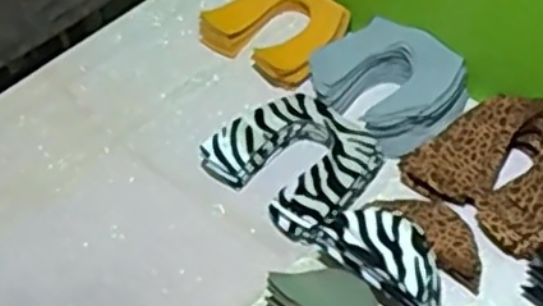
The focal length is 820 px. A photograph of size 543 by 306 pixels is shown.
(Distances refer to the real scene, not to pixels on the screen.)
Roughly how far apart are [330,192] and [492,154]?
15.9cm

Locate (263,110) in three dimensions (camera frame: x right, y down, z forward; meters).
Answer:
(-0.008, -0.043, 0.847)

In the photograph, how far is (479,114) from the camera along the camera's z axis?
803mm

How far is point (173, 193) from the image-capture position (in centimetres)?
82.2

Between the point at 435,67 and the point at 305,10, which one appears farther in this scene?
the point at 305,10

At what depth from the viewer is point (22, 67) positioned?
3.419 feet

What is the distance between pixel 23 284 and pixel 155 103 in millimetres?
267

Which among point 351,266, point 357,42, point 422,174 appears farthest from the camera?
point 357,42

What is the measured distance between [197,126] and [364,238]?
0.27 m

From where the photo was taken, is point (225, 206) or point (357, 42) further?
point (357, 42)

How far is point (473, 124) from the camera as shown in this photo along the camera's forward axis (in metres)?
0.80

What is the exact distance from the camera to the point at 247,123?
32.73 inches

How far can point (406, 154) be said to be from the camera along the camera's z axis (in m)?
0.81

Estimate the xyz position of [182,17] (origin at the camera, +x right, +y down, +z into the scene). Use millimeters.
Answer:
(-108, -163, 993)

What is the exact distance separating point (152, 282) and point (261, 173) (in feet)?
0.53

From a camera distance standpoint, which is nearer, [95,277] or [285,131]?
[95,277]

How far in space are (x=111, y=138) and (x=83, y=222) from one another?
0.12m

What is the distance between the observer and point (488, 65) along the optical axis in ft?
2.77

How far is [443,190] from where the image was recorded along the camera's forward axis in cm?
76.7

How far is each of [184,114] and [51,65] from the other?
18.9cm

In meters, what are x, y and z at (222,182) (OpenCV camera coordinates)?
(-0.049, 0.029, 0.819)

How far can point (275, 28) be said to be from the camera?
0.96 meters

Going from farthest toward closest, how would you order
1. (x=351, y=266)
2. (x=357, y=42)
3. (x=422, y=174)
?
(x=357, y=42) > (x=422, y=174) > (x=351, y=266)
